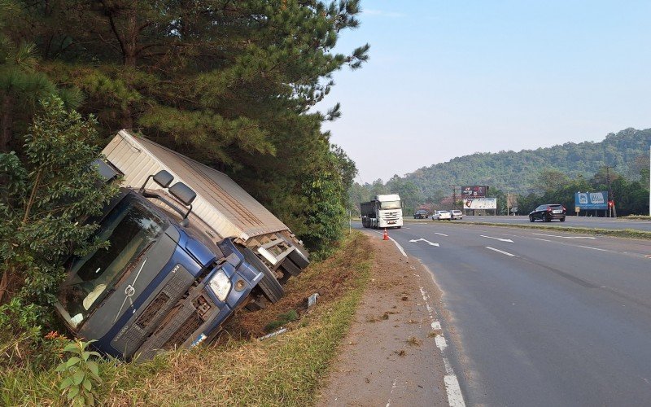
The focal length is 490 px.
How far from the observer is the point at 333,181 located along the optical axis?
67.6ft

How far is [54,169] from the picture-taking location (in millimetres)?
5363

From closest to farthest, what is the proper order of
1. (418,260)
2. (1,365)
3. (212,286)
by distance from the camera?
(1,365), (212,286), (418,260)

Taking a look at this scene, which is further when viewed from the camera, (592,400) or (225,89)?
(225,89)

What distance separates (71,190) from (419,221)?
200 ft

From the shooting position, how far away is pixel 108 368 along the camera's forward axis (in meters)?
4.66

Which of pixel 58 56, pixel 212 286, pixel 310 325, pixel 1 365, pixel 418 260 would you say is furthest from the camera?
pixel 418 260

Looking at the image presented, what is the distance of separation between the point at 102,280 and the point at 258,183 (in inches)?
416

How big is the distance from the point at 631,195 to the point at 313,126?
5538 cm

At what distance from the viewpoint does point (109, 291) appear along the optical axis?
5.29 meters

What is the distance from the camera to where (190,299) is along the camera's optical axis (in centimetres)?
543

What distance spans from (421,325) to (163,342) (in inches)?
156

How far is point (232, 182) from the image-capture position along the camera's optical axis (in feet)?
41.1

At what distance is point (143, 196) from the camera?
687 centimetres

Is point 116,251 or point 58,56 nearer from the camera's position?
point 116,251

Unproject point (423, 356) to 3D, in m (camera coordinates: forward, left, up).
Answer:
(6.00, -1.20, -1.87)

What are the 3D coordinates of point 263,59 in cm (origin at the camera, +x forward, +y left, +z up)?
(980, 124, 286)

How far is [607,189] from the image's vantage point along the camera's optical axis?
199ft

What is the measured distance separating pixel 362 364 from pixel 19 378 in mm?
3445

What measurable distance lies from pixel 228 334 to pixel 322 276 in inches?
347

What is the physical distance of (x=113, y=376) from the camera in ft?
15.0

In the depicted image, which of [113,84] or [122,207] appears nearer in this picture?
[122,207]

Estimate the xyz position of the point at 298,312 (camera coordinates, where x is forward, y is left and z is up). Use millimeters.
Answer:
(10148, 562, -2240)
